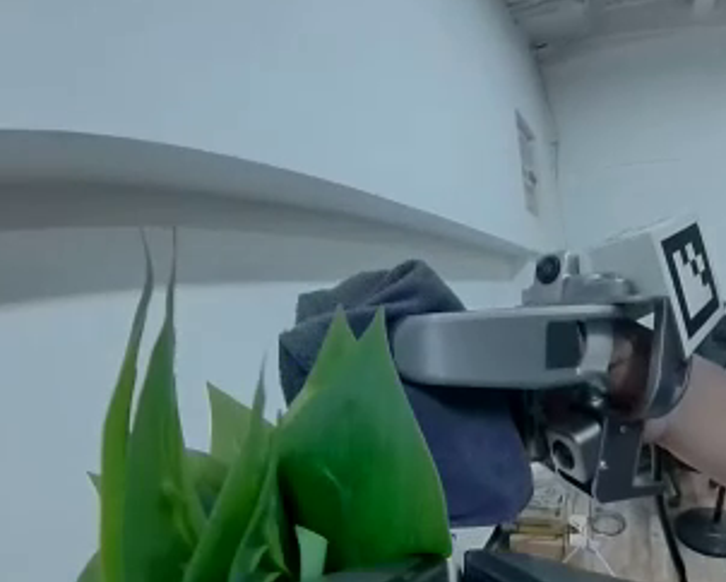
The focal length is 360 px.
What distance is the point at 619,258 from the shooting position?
0.494 ft

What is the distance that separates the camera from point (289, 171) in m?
0.590

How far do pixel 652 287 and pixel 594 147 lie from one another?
8.271 feet

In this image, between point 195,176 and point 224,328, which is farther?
point 224,328

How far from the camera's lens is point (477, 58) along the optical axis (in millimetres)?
1340

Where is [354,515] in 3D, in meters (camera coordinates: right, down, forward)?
(-0.005, 0.064, 0.092)

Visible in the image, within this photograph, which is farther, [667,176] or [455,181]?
[667,176]

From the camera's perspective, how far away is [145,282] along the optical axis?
0.550 m

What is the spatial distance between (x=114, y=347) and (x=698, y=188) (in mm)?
2691

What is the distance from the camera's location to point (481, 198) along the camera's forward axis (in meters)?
1.220

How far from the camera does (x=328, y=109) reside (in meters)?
0.668

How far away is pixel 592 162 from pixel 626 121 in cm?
35.3

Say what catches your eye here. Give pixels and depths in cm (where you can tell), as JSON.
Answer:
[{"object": "leaves", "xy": [275, 489]}, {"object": "cloth", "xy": [472, 450], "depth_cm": 12.3}]

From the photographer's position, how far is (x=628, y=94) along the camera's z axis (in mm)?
1894

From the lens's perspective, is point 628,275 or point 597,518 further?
point 597,518

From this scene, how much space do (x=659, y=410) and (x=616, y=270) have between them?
7.2 centimetres

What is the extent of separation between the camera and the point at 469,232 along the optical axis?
118.5 centimetres

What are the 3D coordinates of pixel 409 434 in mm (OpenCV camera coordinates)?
(12, 39, 93)
